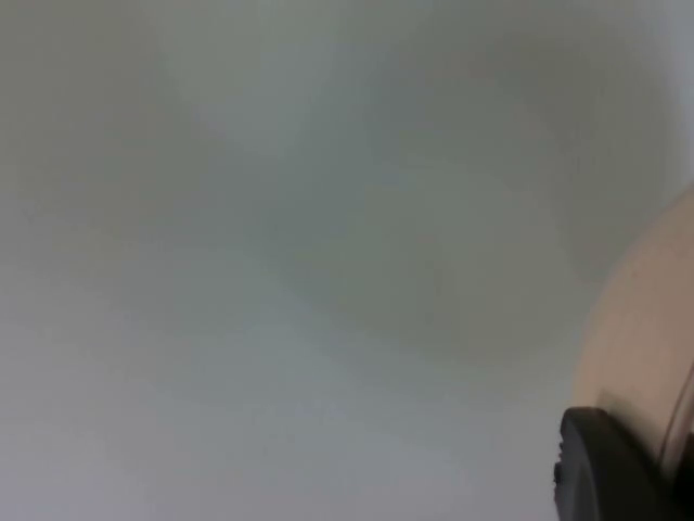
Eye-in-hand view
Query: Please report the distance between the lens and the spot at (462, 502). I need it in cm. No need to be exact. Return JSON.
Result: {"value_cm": 26}
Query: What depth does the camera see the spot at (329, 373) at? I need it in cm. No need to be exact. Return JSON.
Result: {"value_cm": 24}
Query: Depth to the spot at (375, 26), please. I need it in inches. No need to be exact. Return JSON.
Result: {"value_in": 9}
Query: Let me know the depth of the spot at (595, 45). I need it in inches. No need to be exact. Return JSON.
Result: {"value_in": 9}
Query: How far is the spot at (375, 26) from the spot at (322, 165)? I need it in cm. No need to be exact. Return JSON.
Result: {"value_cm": 5}
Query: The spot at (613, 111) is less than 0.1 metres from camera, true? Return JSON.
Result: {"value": false}
